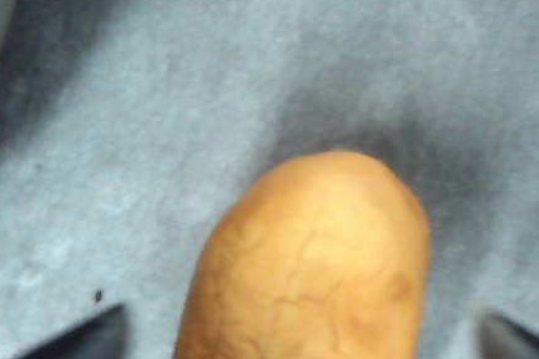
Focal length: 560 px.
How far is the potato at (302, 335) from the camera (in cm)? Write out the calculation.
Real span ≈ 5.0 cm
Opposite edges: (182, 316), (413, 353)
Apparent span = √((413 - 182)² + (353 - 316)²) = 234 px
Distance = focal length · real span / apparent span = 560 · 5.0 / 234 = 12.0 cm
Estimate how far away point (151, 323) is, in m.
0.172
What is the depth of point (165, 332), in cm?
17.2
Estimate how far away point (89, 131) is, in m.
0.171
